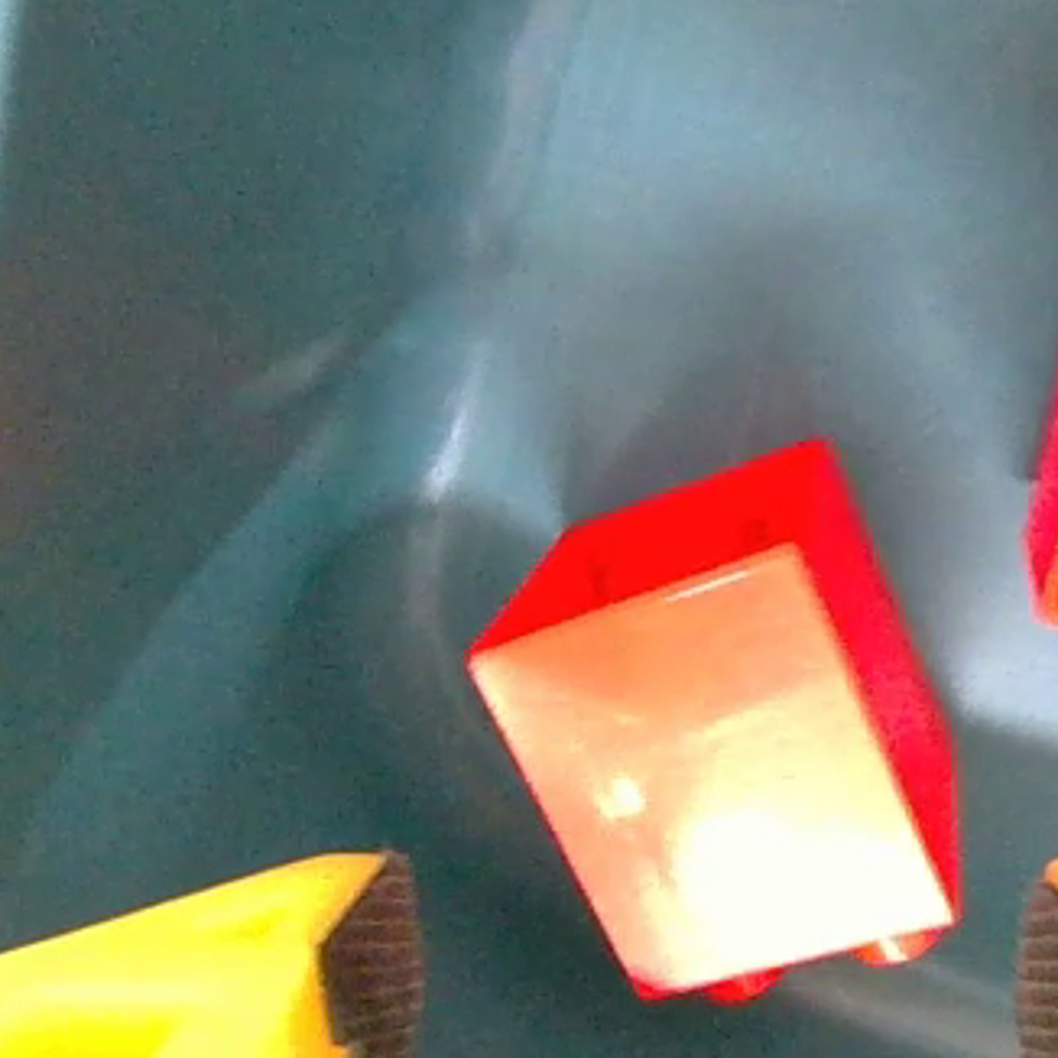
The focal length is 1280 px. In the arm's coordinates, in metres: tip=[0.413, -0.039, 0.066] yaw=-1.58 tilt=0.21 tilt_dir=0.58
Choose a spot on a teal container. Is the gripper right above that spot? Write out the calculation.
Teal container: pixel (199, 150)
Going straight down, the gripper lands at: (743, 792)
Gap right in the picture ≈ -0.035 m
Gap up in the picture ≈ 0.056 m
Picture right, in the arm's axes = (cos(yaw), sin(yaw)) = (cos(-1.58), sin(-1.58)) = (-0.009, -1.000)
Picture up, in the arm's axes = (-sin(yaw), cos(yaw)) = (1.000, -0.009)
Move = gap right × picture right + gap up × picture up = -0.035 × (-0.009, -1.000) + 0.056 × (1.000, -0.009) = (0.056, 0.034) m
Goal = tip + move = (0.413, -0.039) + (0.056, 0.034) = (0.469, -0.005) m
Length of the move = √(0.056² + 0.034²) = 0.066 m
Lined up (within 0.02 m)? 0.066 ≥ 0.02, so no
